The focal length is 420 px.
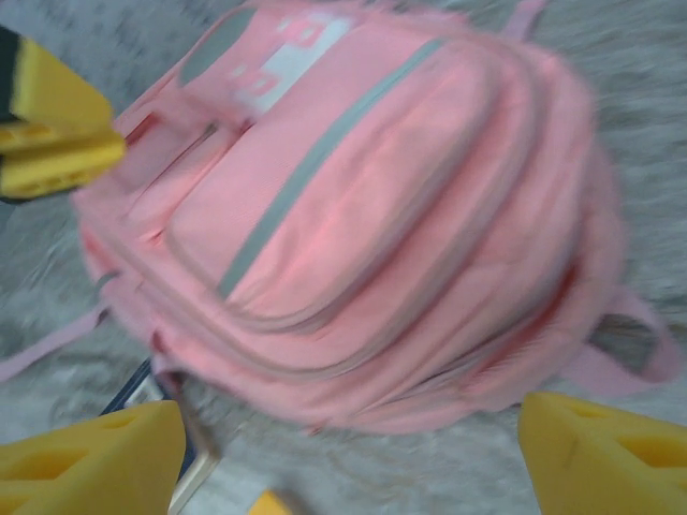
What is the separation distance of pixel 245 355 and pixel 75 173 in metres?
0.139

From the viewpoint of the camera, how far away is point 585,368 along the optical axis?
24.7 cm

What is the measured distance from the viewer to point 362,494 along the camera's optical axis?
0.265 meters

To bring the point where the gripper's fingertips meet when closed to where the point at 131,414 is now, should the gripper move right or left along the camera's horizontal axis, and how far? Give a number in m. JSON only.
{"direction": "left", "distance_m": 0.044}

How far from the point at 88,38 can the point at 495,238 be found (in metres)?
0.623

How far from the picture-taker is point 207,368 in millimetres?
305

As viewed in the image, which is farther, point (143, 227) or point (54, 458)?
point (143, 227)

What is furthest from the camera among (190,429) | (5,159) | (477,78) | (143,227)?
(190,429)

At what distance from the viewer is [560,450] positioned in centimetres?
7.7

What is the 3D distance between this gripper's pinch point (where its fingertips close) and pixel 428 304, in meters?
0.129

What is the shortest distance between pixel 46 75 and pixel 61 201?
1.834 ft

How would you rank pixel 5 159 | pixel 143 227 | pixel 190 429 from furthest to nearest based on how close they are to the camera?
1. pixel 190 429
2. pixel 143 227
3. pixel 5 159

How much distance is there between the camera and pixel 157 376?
0.374 metres

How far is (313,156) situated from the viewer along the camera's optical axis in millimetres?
241

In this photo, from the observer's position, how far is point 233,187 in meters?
0.277

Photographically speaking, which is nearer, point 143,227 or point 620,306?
point 620,306

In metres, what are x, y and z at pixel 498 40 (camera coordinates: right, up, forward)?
(0.102, 0.144, 0.275)

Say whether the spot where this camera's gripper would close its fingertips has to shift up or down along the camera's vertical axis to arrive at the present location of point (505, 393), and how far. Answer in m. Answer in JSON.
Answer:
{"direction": "down", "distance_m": 0.037}

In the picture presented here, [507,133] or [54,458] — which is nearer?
[54,458]

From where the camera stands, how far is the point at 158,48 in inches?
22.47

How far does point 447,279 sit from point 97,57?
0.625 m

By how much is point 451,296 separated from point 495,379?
0.155 ft

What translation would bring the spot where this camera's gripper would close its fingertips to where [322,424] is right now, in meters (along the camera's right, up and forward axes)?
(-0.014, -0.061, 0.149)

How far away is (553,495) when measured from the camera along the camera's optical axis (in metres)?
0.081

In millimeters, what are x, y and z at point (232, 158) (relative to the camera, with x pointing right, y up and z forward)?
(-79, 70, 294)

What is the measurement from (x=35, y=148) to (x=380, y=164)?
7.05 inches

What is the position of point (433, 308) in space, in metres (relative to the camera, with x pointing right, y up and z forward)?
(0.045, -0.026, 0.215)
